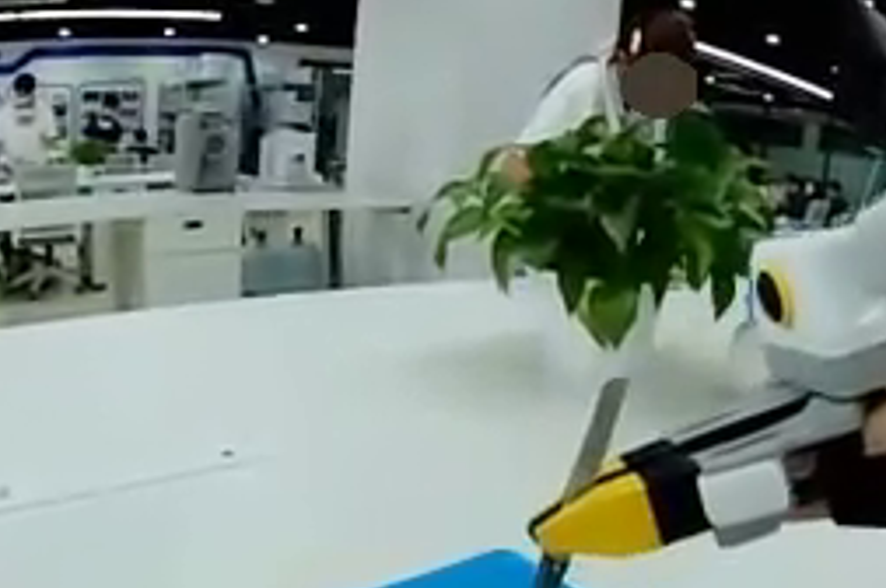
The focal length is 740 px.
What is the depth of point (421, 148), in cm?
328.4
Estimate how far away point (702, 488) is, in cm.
25.6
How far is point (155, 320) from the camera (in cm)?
100.6
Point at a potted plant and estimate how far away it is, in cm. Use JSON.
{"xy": [628, 215], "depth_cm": 72.9}
